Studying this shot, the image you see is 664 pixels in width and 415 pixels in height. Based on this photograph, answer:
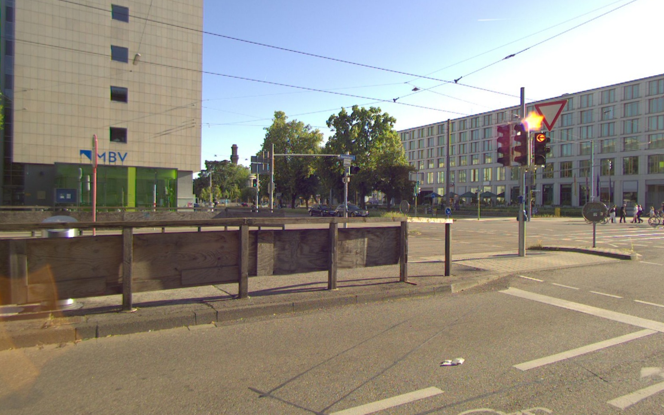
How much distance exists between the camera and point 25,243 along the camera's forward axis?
4.56 meters

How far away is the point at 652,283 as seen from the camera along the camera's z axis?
7945 mm

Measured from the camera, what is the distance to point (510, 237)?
56.3 ft

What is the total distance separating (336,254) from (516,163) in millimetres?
6865

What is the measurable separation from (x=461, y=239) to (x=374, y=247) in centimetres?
1008

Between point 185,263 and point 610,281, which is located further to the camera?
point 610,281

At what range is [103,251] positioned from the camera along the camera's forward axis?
4.95 m

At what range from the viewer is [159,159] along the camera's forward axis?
3728 centimetres

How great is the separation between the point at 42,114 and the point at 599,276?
37993 millimetres

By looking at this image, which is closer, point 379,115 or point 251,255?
point 251,255

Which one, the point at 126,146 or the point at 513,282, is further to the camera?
the point at 126,146

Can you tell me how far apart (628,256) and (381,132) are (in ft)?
177

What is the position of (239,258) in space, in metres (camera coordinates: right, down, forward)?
(-1.24, 0.66, 5.69)

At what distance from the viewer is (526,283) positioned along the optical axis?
7.64 m

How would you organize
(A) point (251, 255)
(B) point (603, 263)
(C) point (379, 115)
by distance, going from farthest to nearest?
(C) point (379, 115) > (B) point (603, 263) > (A) point (251, 255)

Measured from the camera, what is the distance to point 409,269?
8494 millimetres

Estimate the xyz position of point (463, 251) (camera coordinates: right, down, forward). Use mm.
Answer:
(3728, 1190, 12018)

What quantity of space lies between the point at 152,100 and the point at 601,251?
35543 millimetres

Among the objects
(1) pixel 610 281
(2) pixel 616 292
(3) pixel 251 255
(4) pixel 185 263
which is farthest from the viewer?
(1) pixel 610 281

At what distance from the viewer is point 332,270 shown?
8082mm

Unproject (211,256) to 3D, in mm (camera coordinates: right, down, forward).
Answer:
(-1608, 626, 5628)

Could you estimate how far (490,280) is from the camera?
7.84 meters

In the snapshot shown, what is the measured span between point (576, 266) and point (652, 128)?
263ft
